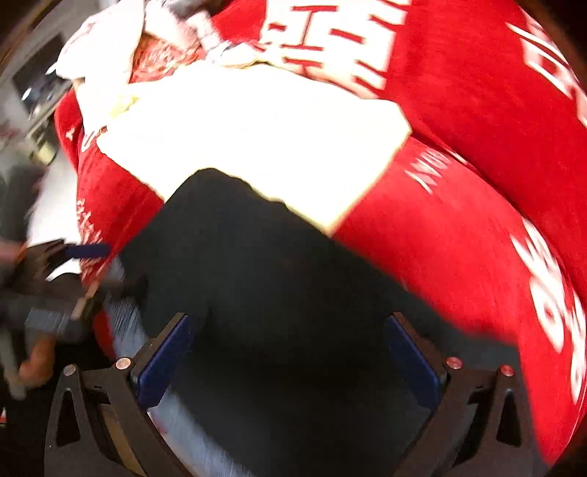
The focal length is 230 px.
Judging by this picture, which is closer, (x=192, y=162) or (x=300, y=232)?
(x=300, y=232)

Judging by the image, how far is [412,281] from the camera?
0.160 metres

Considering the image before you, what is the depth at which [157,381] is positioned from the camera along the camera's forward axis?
0.067 meters

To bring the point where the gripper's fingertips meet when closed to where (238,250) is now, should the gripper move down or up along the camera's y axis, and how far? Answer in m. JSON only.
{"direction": "up", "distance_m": 0.036}

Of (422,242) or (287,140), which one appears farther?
(287,140)

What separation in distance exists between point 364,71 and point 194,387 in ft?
1.516

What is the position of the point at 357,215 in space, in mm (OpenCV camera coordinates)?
(62, -31, 197)

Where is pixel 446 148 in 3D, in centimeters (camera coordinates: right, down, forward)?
(24.4, -15.6, 25.9)

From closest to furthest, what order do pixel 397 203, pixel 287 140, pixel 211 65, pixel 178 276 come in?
pixel 178 276
pixel 397 203
pixel 287 140
pixel 211 65

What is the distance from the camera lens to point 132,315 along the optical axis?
0.150 metres

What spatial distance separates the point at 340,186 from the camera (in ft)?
0.707

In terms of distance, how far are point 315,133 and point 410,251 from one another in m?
0.183

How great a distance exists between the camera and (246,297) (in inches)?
5.68

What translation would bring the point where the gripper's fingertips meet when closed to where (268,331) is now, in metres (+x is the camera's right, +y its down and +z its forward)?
(-0.014, 0.015, 0.006)

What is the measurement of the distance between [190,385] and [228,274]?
86 millimetres

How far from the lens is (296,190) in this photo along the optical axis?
210 mm

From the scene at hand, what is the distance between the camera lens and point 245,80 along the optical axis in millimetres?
324

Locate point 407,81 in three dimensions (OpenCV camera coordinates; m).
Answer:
(0.184, -0.261, 0.238)

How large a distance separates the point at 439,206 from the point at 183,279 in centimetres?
26.4

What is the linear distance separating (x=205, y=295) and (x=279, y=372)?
0.072m

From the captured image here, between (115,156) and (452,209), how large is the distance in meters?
0.465

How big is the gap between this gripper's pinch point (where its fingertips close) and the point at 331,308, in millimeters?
28

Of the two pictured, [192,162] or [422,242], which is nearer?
[422,242]

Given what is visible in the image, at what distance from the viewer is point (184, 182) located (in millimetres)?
200

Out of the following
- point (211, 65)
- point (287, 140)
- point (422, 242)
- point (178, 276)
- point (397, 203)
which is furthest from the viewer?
point (211, 65)

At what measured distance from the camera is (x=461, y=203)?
0.700 ft

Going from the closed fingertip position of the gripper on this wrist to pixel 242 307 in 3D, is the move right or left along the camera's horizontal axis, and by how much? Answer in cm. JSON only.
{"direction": "left", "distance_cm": 3.1}
